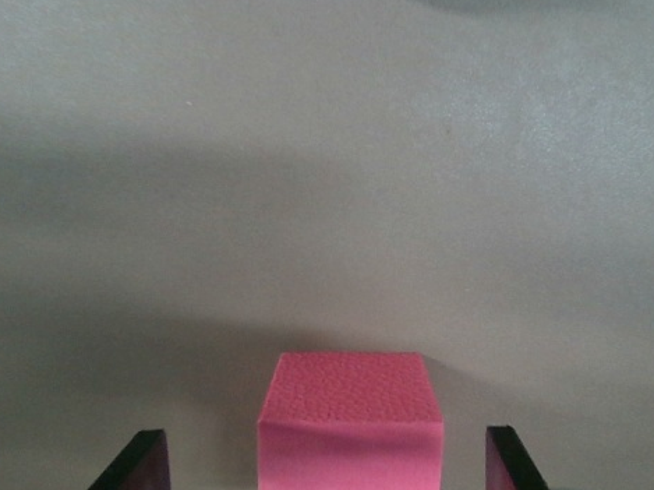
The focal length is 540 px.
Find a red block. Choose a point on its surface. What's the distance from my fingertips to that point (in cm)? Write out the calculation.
Where the fingertips would meet: at (329, 434), depth ≈ 16.4 cm
Red block: at (350, 461), depth ≈ 16.5 cm
Forward = object depth - fingertip depth = 16.5 - 16.4 = 0.1 cm
Right of the fingertips ≈ 0.7 cm
Down from the fingertips ≈ 0.9 cm
Straight-line distance = √(forward² + right² + down²) = √(0.1² + 0.7² + 0.9²) = 1.1 cm
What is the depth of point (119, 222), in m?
0.214
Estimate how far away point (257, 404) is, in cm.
22.8
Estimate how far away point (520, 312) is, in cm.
22.5
